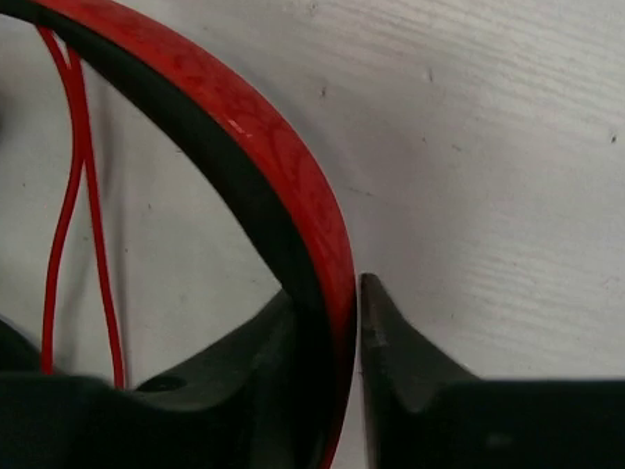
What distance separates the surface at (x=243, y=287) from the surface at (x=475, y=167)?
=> approximately 81 millimetres
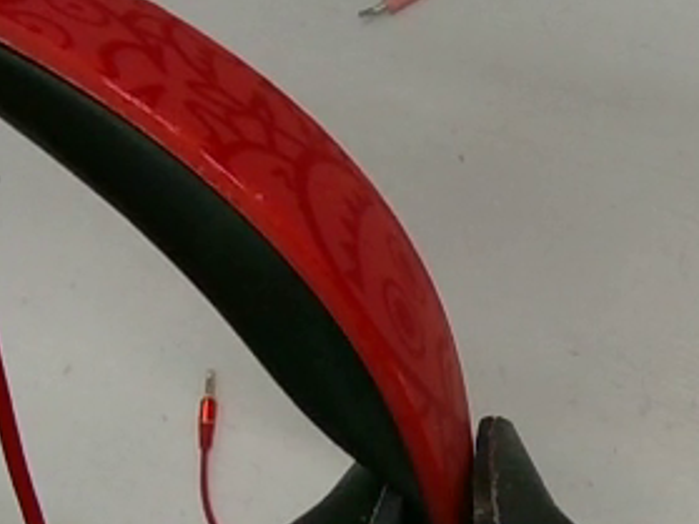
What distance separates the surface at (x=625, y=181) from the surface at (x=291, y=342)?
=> approximately 356 millimetres
